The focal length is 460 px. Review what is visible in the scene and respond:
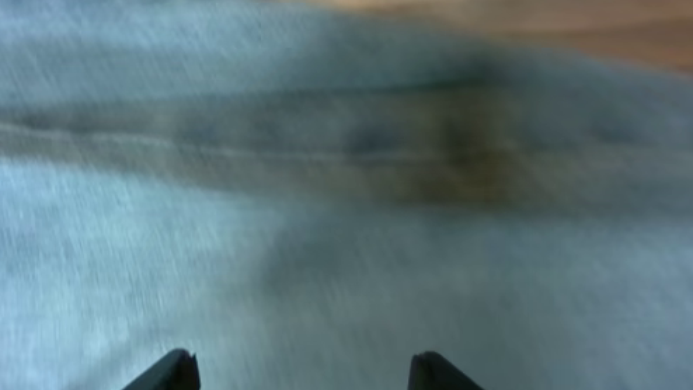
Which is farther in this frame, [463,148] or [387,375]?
[387,375]

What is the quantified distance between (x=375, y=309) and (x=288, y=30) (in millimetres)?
85

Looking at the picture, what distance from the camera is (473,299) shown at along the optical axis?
137 millimetres

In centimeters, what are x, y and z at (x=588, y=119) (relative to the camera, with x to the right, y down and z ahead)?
(6.0, -1.9, 12.0)

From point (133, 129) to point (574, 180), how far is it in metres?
0.125

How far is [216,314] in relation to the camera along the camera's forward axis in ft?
0.485

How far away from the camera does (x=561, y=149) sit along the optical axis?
0.123m

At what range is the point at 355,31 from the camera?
0.120 metres

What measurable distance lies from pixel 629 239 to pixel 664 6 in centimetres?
5.7

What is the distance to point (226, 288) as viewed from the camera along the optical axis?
5.69 inches

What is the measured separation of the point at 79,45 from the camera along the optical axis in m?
0.127

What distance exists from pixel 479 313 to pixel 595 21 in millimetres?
82

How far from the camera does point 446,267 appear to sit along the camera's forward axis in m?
0.135

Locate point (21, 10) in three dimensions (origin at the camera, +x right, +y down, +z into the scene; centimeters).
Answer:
(-9.6, -5.5, 12.6)

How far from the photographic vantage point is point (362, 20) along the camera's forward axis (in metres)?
0.119

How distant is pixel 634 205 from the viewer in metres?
0.125

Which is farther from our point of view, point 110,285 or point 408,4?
point 110,285

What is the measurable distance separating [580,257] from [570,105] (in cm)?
4.2

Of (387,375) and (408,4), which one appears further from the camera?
(387,375)

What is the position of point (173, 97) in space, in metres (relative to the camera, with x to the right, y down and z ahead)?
(-0.050, -0.028, 0.129)

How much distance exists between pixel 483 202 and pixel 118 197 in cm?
11.1
